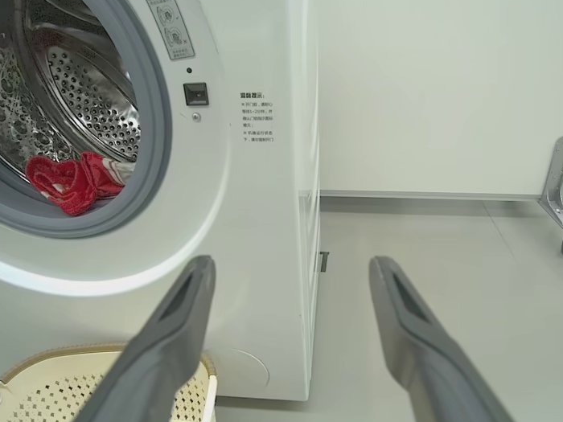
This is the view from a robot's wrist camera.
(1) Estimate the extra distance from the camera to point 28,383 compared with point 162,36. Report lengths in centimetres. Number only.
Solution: 13.7
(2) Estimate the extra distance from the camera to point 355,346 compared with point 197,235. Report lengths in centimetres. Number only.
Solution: 22.9
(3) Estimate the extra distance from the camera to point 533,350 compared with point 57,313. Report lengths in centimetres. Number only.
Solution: 14.7
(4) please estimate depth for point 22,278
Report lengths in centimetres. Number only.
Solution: 47.2
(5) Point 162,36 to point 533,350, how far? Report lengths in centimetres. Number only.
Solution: 69.4
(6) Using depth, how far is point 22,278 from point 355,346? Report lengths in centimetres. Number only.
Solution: 49.2
